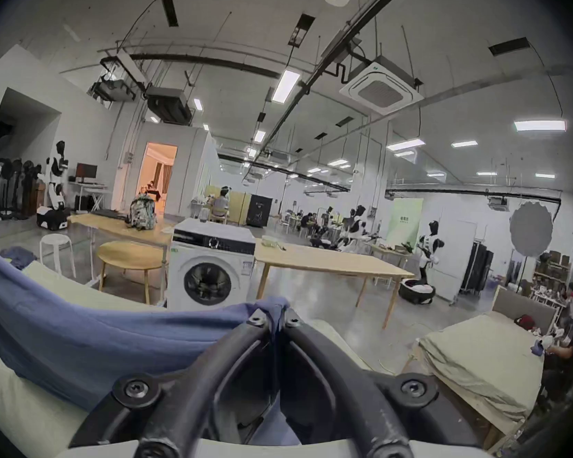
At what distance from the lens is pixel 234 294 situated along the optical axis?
1362mm

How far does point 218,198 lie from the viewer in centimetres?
574.6

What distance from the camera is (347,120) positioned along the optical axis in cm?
682.1

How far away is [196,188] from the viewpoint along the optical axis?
234.97 inches

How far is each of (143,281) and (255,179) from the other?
6.943 meters

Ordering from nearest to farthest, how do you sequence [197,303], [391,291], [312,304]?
[197,303]
[312,304]
[391,291]

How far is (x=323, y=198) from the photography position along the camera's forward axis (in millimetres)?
8327

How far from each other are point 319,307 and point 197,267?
1.793 meters

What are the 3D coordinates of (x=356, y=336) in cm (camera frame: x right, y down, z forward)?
(77.5, 116.9, 184.4)

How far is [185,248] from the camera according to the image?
1.190 metres

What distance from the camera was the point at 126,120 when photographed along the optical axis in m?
3.863

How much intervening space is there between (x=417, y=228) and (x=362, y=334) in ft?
10.642

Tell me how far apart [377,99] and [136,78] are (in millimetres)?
5005

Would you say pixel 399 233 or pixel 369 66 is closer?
pixel 369 66

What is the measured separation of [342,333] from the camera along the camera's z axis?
189.6 centimetres

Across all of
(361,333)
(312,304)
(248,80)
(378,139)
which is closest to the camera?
(361,333)

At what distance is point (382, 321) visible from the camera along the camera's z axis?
7.385ft

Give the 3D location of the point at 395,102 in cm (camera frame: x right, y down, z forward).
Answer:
(185.2, -207.1, 249.8)

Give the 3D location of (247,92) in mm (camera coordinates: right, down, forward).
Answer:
(-1390, -5151, 6136)

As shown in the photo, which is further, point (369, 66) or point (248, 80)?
point (248, 80)

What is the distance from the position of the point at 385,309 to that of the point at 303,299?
131.2 centimetres

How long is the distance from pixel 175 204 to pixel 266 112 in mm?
5492

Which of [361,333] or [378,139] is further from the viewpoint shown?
[378,139]
